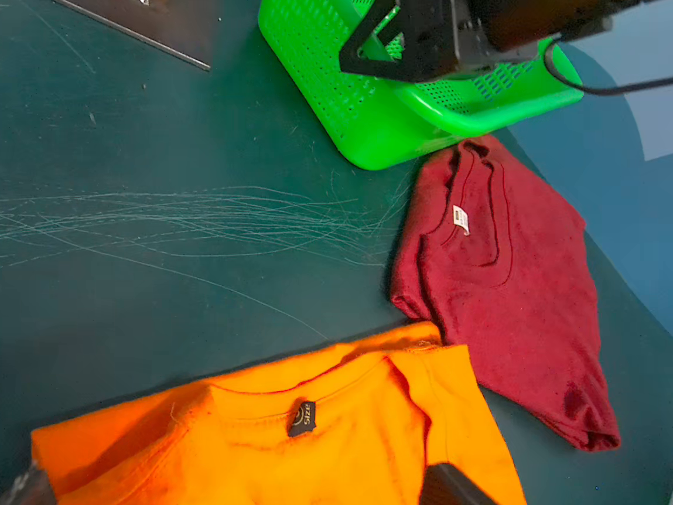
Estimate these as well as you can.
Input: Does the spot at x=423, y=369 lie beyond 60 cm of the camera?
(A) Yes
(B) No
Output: (B)
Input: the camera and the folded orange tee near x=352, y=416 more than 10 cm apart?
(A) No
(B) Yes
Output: (B)
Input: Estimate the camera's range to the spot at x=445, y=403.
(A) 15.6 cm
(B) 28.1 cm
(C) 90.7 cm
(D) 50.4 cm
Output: (B)
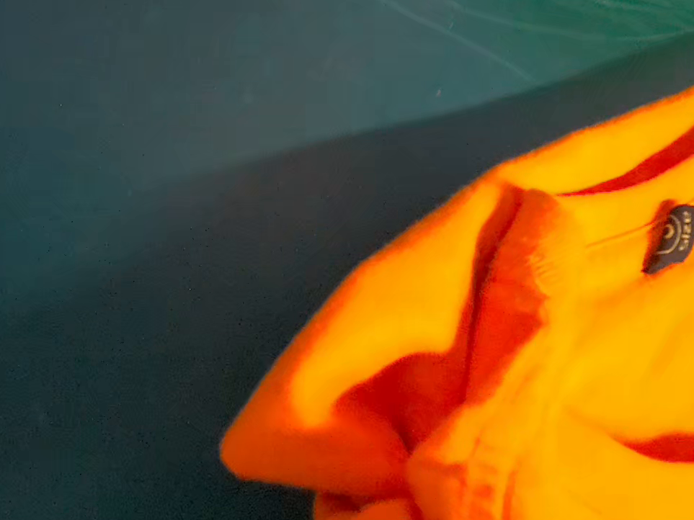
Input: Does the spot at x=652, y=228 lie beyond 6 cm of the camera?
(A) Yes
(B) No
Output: (A)
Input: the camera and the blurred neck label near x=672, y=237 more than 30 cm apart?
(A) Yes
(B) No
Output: (B)
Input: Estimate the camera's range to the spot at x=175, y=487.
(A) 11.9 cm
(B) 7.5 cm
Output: (A)
